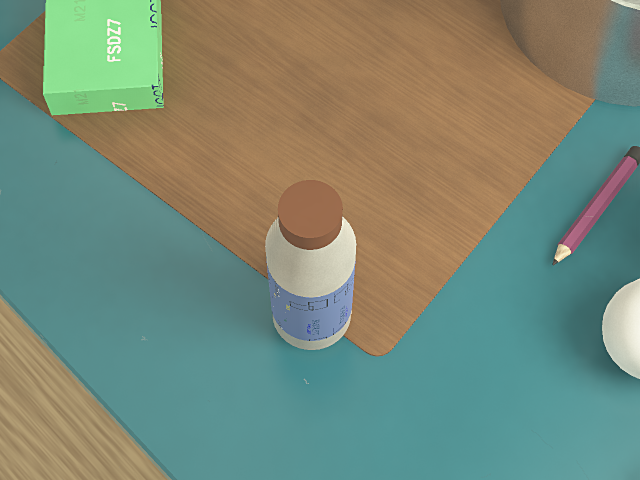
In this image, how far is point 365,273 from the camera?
63.1 centimetres

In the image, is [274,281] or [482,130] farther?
[482,130]

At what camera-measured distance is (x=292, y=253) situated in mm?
516

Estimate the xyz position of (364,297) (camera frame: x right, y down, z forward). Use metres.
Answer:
(0.025, 0.033, 0.625)

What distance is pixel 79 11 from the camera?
2.225 ft

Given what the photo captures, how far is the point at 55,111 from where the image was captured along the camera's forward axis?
2.204ft

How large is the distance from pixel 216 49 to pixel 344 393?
0.241m

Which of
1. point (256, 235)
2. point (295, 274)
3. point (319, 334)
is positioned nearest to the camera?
point (295, 274)

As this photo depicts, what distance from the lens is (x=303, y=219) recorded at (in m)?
0.500

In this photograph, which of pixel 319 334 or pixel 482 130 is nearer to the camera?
pixel 319 334

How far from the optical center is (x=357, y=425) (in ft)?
1.952

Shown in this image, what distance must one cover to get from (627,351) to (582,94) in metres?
0.186

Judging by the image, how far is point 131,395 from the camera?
1.975 feet

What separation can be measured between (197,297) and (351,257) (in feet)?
0.425

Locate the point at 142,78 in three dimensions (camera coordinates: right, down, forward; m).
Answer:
(-0.107, -0.097, 0.657)

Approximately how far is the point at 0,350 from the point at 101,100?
0.998 m

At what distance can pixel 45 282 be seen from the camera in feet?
2.069
